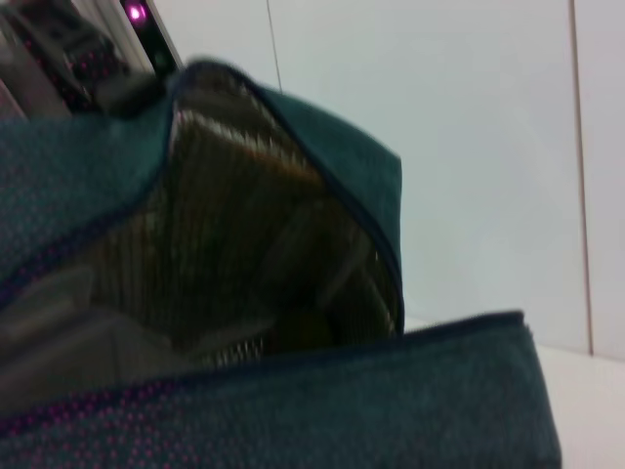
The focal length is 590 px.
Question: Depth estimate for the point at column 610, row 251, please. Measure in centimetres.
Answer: It's roughly 41.4 centimetres from the lens.

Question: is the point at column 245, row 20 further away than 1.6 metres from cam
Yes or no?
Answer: no

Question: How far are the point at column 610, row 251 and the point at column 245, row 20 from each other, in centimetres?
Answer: 45.2 centimetres

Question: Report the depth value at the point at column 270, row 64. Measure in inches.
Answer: Roughly 25.5 inches.

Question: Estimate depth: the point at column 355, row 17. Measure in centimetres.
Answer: I'd say 53.2 centimetres.

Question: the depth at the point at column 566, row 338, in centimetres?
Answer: 45.8 centimetres, roughly.

